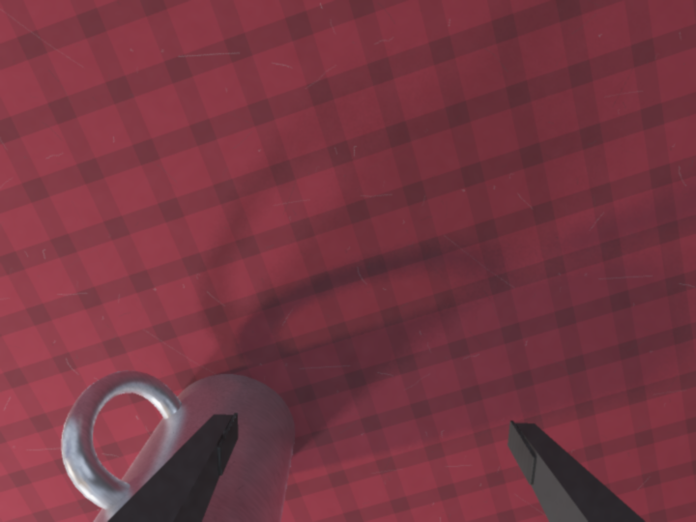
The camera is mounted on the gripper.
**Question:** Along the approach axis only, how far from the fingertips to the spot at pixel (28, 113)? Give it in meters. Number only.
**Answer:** 0.064

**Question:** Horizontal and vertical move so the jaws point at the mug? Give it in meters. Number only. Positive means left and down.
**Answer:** [+0.051, +0.026]

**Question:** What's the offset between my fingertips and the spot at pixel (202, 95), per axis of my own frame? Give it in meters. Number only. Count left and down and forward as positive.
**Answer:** [+0.077, -0.129, +0.066]

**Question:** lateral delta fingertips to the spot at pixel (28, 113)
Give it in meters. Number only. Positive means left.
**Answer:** +0.159

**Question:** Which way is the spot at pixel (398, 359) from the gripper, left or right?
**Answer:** right

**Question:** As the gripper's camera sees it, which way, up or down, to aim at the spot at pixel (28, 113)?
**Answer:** up

